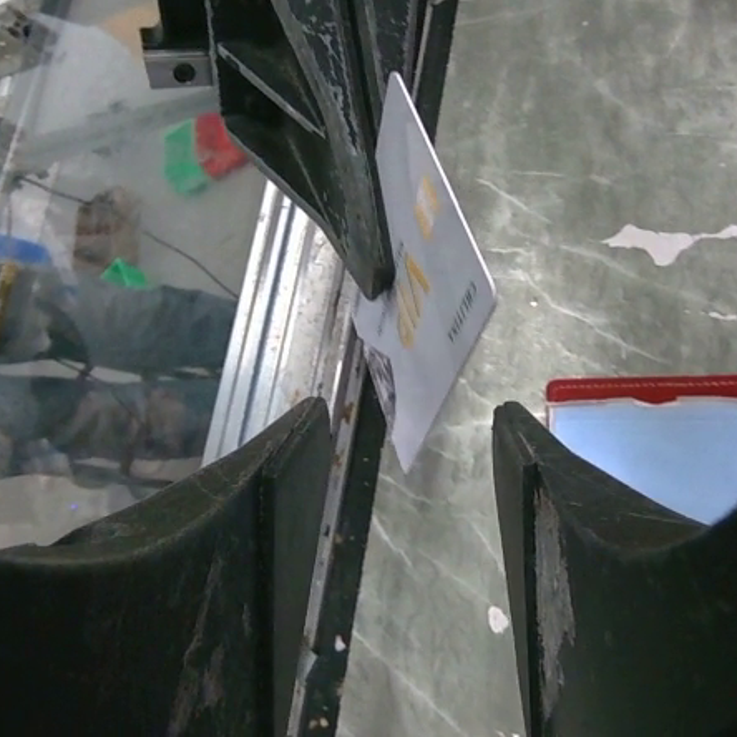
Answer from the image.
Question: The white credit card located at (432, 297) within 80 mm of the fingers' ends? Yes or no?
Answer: Yes.

